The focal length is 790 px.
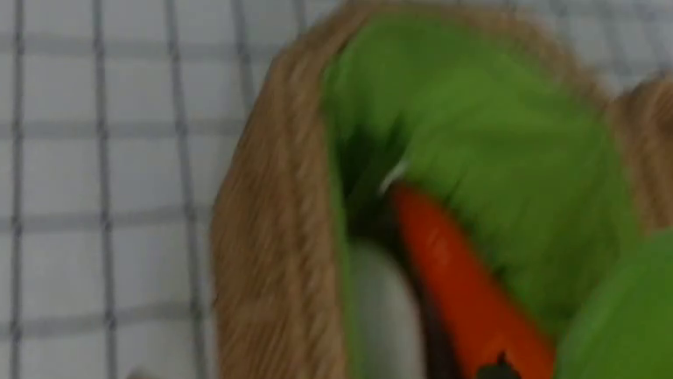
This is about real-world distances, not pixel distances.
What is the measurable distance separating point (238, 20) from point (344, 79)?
0.18 meters

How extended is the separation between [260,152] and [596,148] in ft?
0.50

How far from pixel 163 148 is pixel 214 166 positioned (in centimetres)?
2.9

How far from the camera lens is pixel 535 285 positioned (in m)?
0.38

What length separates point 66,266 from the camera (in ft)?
1.26

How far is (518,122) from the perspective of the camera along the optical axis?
0.36m

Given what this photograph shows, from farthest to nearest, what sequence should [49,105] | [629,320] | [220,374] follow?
[49,105], [220,374], [629,320]

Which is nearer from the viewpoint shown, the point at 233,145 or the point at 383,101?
the point at 383,101

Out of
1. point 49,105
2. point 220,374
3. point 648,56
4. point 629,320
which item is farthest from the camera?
point 648,56

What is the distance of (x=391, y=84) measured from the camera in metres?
0.35

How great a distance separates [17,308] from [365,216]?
16.6 centimetres

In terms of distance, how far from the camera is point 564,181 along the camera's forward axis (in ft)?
1.19

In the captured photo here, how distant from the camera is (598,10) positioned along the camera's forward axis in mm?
603

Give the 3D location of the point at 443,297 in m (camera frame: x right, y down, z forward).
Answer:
(0.050, 0.051, 0.369)

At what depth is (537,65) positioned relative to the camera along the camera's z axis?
1.194ft

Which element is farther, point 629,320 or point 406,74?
point 406,74

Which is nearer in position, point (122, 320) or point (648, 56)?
point (122, 320)

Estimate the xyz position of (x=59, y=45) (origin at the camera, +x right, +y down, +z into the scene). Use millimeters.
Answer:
(-150, -78, 446)

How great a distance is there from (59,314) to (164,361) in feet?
0.17

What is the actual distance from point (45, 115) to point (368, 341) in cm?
21.7

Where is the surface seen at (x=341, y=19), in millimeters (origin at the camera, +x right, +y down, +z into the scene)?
(2, -72, 342)

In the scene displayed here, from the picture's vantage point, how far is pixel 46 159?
0.41 m

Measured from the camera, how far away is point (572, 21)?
0.59 metres
